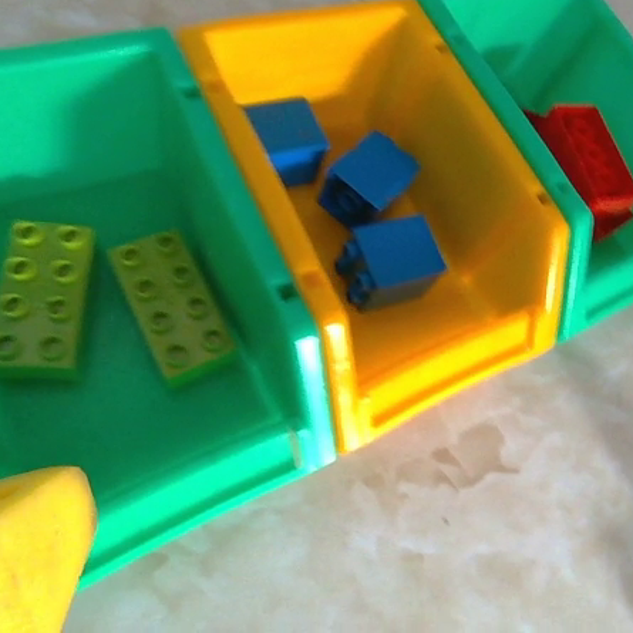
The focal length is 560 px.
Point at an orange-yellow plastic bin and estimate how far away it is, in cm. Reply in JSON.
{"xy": [373, 67], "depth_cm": 29.2}
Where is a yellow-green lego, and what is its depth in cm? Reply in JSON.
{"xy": [36, 327], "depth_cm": 21.7}
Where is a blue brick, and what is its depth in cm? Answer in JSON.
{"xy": [285, 124], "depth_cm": 27.4}
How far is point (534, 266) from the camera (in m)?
0.25
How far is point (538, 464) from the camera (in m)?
0.28
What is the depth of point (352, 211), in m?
0.28
